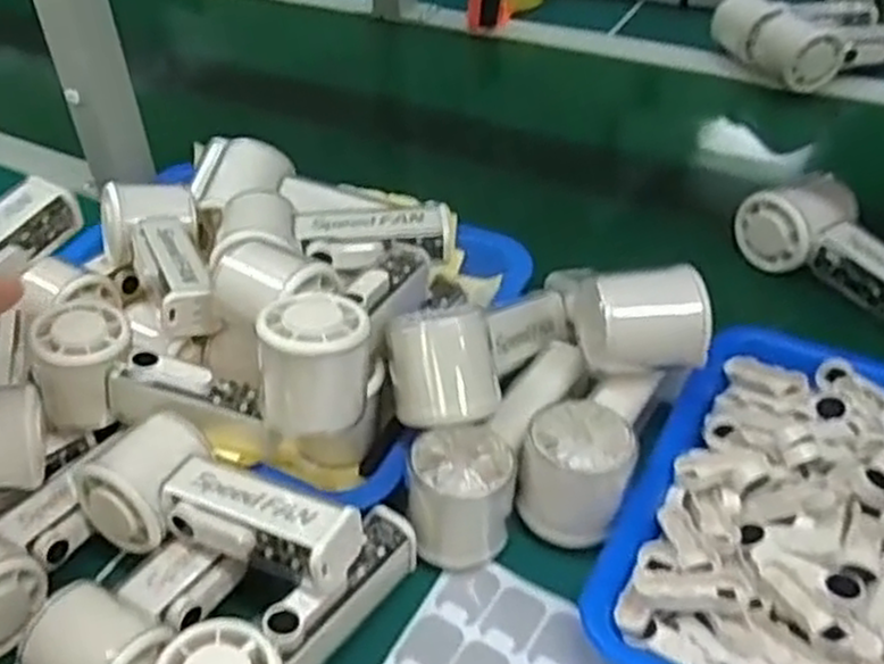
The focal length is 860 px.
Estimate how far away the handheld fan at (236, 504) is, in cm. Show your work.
Endpoints: (97, 455), (345, 585)
True span ≈ 14.7 cm
Span in pixels = √((345 - 97)² + (585 - 455)²) = 280 px
Depth = focal length · true span / span in pixels = 860 · 14.7 / 280 = 45.1 cm
